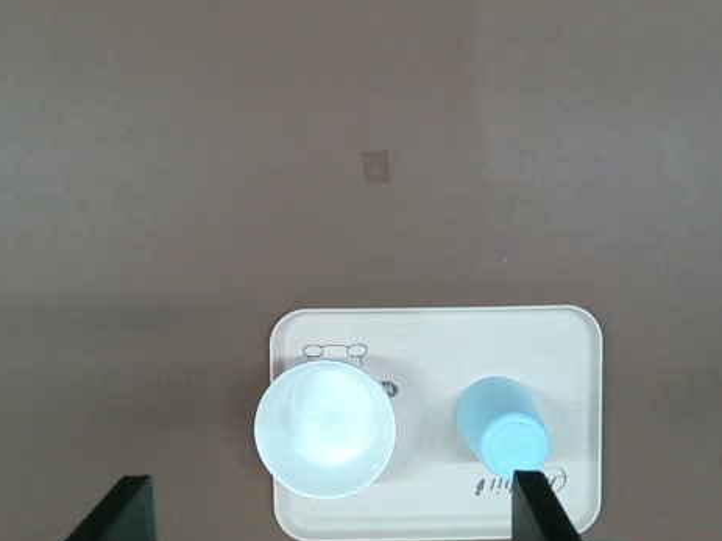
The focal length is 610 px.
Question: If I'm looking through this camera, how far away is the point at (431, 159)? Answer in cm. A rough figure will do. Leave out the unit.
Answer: 55

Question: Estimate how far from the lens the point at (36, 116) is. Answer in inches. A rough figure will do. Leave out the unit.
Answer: 22

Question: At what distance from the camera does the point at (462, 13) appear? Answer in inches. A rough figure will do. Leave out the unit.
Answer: 21

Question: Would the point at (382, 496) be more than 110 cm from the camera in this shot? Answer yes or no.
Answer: No.

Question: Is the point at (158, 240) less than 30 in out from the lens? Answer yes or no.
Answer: Yes.

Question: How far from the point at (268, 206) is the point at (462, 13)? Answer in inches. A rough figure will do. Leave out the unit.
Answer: 10

